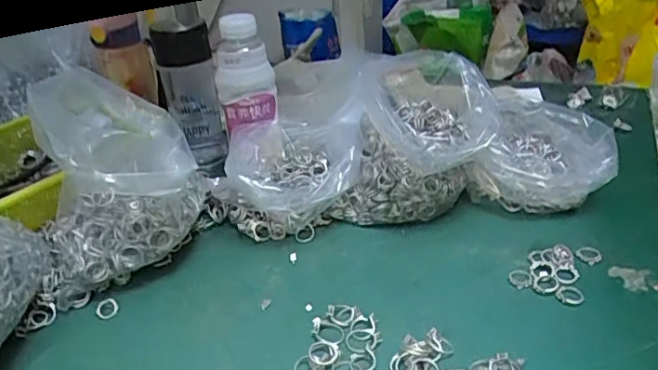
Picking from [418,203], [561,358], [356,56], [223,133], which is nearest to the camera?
[561,358]

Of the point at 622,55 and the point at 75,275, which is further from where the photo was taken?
the point at 622,55

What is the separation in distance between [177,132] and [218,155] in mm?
259

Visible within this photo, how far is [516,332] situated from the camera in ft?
1.466

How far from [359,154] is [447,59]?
0.147 metres

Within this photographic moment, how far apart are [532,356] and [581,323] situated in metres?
0.062

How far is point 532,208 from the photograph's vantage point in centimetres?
58.2

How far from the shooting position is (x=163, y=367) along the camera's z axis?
445mm

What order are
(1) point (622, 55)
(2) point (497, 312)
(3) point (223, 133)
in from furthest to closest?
(1) point (622, 55)
(3) point (223, 133)
(2) point (497, 312)

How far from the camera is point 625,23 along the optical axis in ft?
4.892

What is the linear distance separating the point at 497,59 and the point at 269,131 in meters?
1.145

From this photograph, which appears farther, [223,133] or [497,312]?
[223,133]

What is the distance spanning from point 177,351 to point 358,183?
247 millimetres

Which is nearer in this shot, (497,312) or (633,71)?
(497,312)

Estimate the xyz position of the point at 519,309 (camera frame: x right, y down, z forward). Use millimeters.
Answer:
(163, 106, 474)

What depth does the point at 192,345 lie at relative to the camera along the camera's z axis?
0.465 metres

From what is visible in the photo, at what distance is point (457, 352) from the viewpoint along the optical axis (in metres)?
0.430

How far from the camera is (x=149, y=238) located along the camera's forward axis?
509mm

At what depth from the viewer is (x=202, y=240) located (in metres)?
0.594

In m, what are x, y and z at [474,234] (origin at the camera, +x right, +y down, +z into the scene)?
(0.148, 0.050, 0.561)

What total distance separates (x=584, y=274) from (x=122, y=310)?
0.419m

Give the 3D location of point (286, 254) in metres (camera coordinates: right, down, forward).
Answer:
(-0.043, 0.070, 0.558)

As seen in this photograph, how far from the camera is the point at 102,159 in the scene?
453mm
